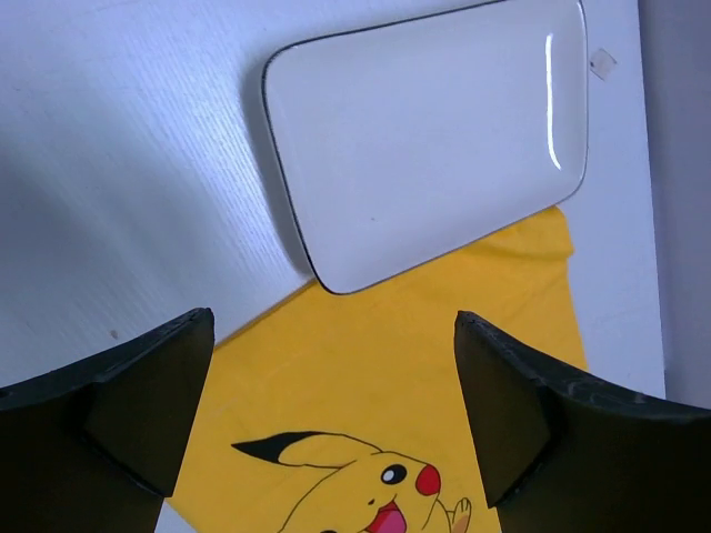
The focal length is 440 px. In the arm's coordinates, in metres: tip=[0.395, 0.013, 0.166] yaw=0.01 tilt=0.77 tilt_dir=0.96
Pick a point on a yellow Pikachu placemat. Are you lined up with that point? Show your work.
Yellow Pikachu placemat: at (331, 430)
Where the gripper would land if lowered straight down: (225, 240)
Error right in the image ≈ 0.072 m
Error up in the image ≈ -0.166 m
Image right, in the arm's axes = (cos(yaw), sin(yaw)) = (cos(0.01), sin(0.01)) = (1.000, 0.010)
Image up, in the arm's axes = (-sin(yaw), cos(yaw)) = (-0.010, 1.000)
Move = error right × image right + error up × image up = 0.072 × (1.000, 0.010) + (-0.166) × (-0.010, 1.000) = (0.074, -0.165) m
New position = tip + move = (0.395, 0.013) + (0.074, -0.165) = (0.469, -0.152) m
Distance to move = √(0.074² + (-0.165)²) = 0.181 m
Lined up (within 0.02 m)? 0.181 ≥ 0.02, so no
